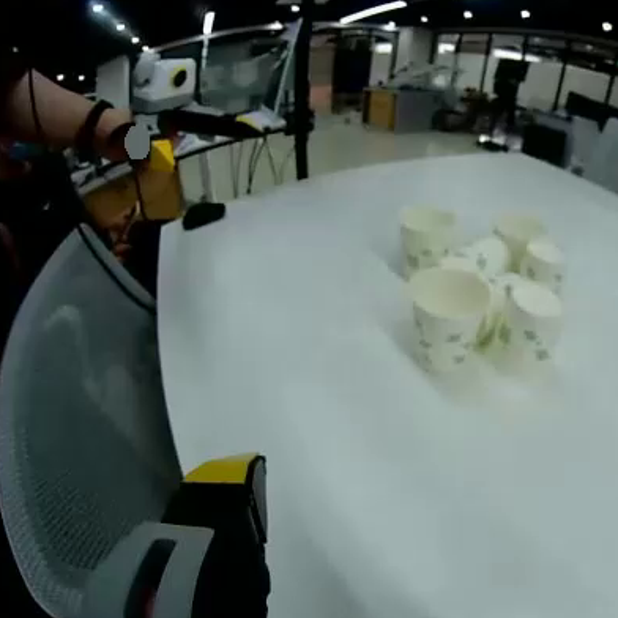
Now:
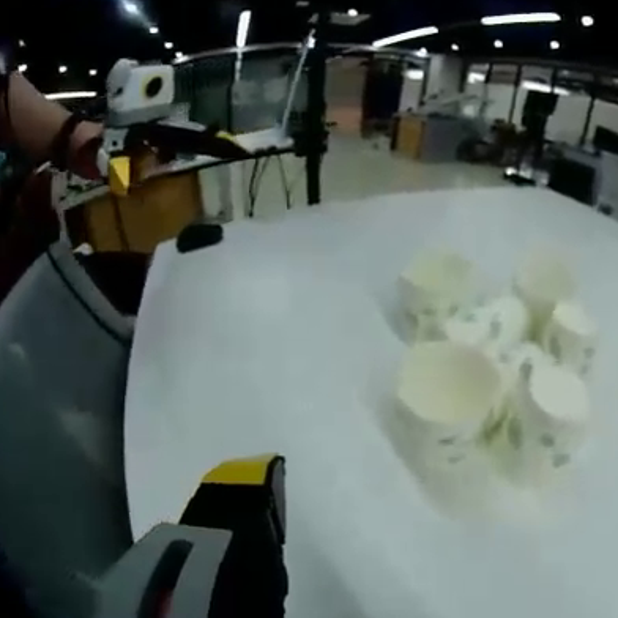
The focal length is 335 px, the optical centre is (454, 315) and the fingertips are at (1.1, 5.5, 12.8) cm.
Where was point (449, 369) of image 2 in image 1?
[451, 285]
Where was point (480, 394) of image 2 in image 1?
[475, 301]
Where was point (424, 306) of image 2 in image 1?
[423, 248]
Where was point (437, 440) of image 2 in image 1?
[446, 336]
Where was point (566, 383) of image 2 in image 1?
[543, 294]
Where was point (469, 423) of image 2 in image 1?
[469, 323]
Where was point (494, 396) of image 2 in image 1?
[486, 306]
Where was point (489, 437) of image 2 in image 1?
[483, 345]
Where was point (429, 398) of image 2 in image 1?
[438, 303]
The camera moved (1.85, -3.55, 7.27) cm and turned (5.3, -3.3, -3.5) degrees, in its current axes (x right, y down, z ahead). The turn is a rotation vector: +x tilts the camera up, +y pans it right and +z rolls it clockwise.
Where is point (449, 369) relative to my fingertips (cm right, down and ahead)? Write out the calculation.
In image 1: (451, 285)
Lens distortion: small
Corrected for the turn = (451, 285) rotated by (-5.3, 3.3, 3.5) degrees = (471, 317)
Parallax in y = 317 - 369 = -52 px
Pixels from centre = 317 - 315 = 2 px
Depth = (focal length · move down - pixels from centre · move ahead) / parallax = (335 · (-3.55) - 2 · 7.27) / (-52) = (-1189.25 - 14.54) / (-52) = -1203.79 / (-52) = 23.1 cm
Right of the camera = (x - centre x) · depth / focal length = (449 - 454) · 23.1 / 335 = -0.3 cm
Down from the camera = (y - centre y) · depth / focal length = (369 - 315) · 23.1 / 335 = 3.7 cm
Offset = (right, down, depth) - fingertips = (-0.3, 3.7, 23.1) - (1.1, 5.5, 12.8) = (-1.4, -1.8, 10.3) cm
Between the fingers? no
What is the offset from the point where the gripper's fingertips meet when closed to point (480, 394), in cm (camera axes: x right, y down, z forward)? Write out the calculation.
In image 1: (475, 301)
Lens distortion: small
Corrected for the turn = (475, 301) rotated by (-5.3, 3.3, 3.5) degrees = (494, 334)
Parallax in y = 334 - 394 = -60 px
Pixels from centre = 334 - 315 = 19 px
Depth = (focal length · move down - pixels from centre · move ahead) / parallax = (335 · (-3.55) - 19 · 7.27) / (-60) = (-1189.25 - 138.13) / (-60) = -1327.38 / (-60) = 22.1 cm
Right of the camera ≈ 1.7 cm
Down from the camera ≈ 5.4 cm
Offset = (right, down, depth) - fingertips = (1.7, 5.4, 22.1) - (1.1, 5.5, 12.8) = (0.6, -0.1, 9.3) cm
Between the fingers? no
